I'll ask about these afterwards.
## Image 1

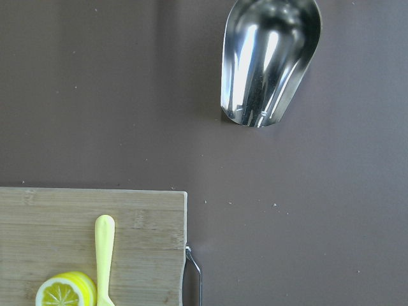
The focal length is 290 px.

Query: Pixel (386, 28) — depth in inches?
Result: 13.0in
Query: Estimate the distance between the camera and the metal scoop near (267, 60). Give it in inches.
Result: 12.4in
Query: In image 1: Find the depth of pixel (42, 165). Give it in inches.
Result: 14.2in
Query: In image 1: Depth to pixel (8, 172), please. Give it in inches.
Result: 14.3in
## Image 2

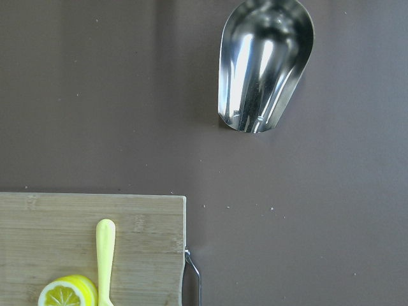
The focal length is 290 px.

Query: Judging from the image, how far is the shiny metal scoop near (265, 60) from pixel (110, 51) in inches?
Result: 7.4in
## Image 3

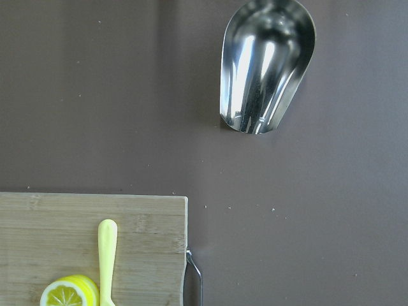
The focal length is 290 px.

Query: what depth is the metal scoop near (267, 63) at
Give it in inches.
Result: 12.9in
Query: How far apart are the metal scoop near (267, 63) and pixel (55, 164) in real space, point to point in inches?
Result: 11.2in
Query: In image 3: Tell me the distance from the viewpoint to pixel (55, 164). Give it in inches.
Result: 14.6in
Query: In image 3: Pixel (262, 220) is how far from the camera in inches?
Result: 13.8in
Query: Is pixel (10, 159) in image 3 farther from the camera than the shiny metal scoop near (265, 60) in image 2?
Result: yes
